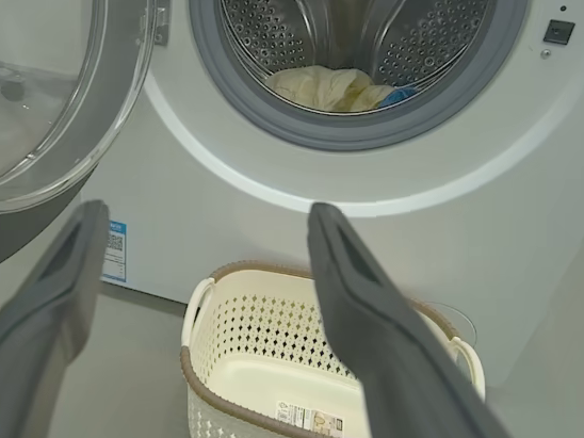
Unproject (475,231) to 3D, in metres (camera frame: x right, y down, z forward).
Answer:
(0.196, 0.012, 0.610)

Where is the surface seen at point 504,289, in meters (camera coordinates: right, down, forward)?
(0.235, 0.076, 0.645)

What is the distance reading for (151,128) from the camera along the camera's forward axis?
0.60 meters

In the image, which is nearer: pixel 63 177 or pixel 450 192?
pixel 63 177

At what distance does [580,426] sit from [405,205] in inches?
14.89

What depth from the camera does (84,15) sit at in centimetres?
39.4

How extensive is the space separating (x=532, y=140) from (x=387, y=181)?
148 mm

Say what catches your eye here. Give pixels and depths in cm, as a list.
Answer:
- cream basket (259,421): 47.0 cm
- white washing machine (483,217): 59.8 cm

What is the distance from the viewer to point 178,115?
0.60 meters

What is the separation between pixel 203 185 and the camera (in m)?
0.63

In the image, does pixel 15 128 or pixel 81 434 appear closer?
pixel 15 128

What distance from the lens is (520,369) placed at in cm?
80.8

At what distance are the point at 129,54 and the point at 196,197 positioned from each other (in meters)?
0.25

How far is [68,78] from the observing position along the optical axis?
413 millimetres

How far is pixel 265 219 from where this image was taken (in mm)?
645

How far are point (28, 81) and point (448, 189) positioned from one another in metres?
0.44

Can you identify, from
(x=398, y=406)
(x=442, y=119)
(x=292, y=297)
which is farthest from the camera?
(x=292, y=297)

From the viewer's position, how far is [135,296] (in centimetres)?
77.2
